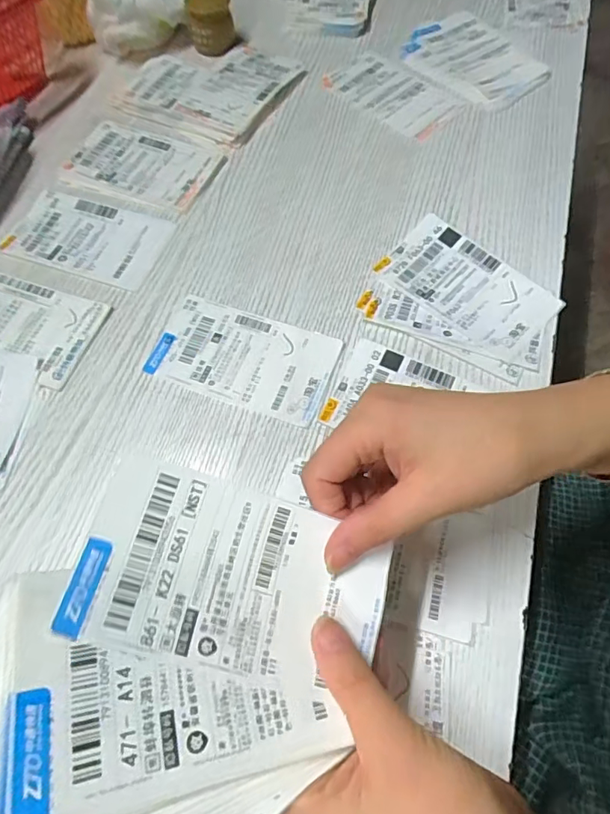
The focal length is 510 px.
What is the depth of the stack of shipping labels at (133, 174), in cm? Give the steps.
Edges: (78, 147), (206, 186)
Actual size ~ 12.1 cm
Size in pixels = sqrt((206 - 78)**2 + (186 - 147)**2) = 134 px
Depth = focal length * actual size / size in pixels = 510 * 12.1 / 134 = 46.1 cm
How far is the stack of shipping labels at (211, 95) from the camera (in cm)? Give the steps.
Edges: (117, 106), (305, 74)
Actual size ~ 18.9 cm
Size in pixels = sqrt((305 - 117)**2 + (106 - 74)**2) = 191 px
Depth = focal length * actual size / size in pixels = 510 * 18.9 / 191 = 50.5 cm
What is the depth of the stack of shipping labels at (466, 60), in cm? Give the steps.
Edges: (417, 27), (524, 96)
Actual size ~ 12.9 cm
Size in pixels = sqrt((524 - 417)**2 + (96 - 27)**2) = 127 px
Depth = focal length * actual size / size in pixels = 510 * 12.9 / 127 = 51.8 cm
